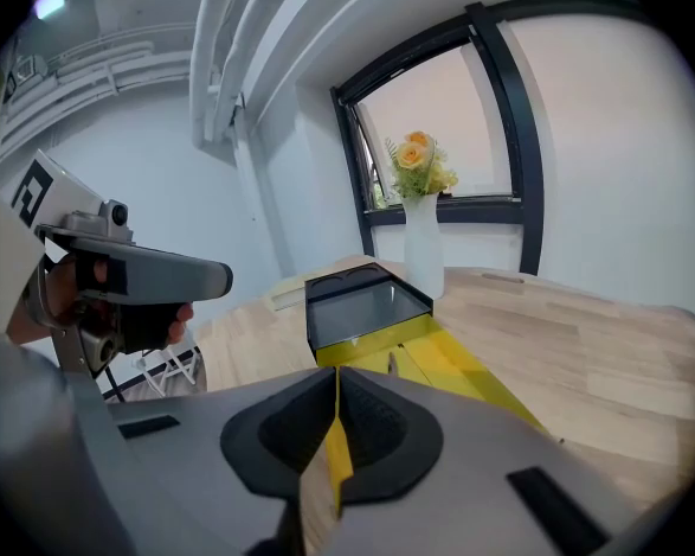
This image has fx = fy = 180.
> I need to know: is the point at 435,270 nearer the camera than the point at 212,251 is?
Yes
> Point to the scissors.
I can't tell, because I don't see any scissors.
